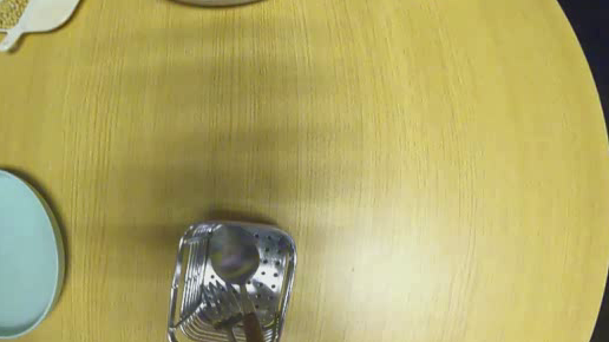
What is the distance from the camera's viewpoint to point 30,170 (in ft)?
1.080

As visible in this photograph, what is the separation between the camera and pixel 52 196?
0.324 meters

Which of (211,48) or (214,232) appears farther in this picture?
(211,48)

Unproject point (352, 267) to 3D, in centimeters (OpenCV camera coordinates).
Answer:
(4.3, 8.9, 31.6)

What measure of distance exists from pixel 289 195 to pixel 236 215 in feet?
0.162

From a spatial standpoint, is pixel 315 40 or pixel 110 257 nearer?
pixel 110 257

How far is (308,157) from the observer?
1.093 feet

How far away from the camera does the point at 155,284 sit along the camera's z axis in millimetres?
311

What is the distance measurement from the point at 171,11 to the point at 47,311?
0.374 metres

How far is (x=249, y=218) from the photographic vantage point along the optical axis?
323mm

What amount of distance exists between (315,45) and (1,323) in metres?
0.468

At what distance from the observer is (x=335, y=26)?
35.6 centimetres

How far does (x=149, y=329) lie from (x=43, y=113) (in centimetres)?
28.4

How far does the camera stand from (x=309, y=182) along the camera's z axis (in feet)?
1.080

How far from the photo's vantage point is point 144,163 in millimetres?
331

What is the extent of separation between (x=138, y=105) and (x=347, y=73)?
199 mm

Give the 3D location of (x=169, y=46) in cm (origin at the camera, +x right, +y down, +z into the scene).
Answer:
(-12.4, -14.6, 35.2)

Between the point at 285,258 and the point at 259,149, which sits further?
the point at 259,149

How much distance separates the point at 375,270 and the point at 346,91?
0.582 feet

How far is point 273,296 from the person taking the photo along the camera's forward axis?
0.988 ft

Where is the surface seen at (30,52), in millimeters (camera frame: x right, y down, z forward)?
(-303, -178, 354)
